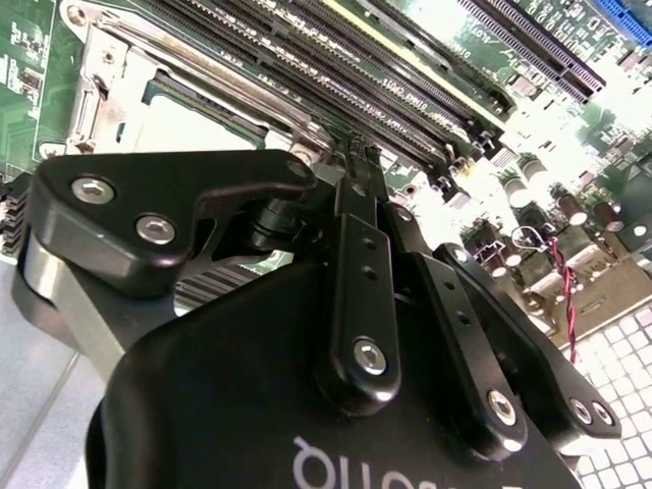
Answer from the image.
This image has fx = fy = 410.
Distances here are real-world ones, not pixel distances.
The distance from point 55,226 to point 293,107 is 4 inches.
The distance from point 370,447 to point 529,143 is 5 inches.
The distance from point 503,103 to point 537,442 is 4 inches.
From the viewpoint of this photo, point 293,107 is 5 inches away.
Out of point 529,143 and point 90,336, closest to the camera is point 90,336.
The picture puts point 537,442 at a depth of 3 inches.
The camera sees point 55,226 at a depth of 3 inches.
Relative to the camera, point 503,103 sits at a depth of 5 inches.
